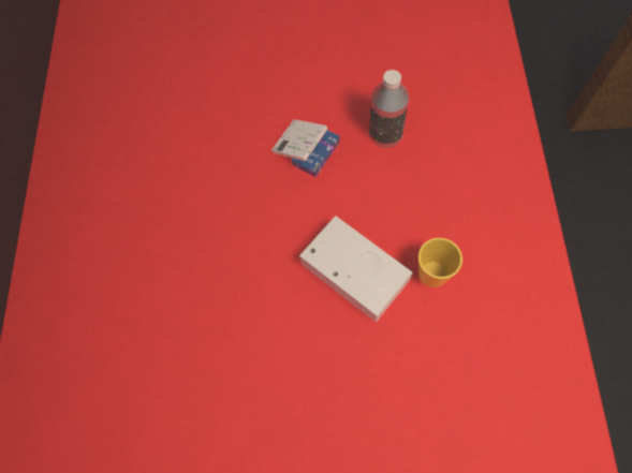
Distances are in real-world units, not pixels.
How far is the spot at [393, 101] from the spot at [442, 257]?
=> around 291 mm
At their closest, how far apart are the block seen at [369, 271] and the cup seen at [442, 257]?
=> around 13 mm
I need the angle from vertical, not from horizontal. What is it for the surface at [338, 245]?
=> around 90 degrees
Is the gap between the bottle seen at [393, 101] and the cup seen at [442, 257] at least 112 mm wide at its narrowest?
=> yes
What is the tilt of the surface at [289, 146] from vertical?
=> around 67 degrees
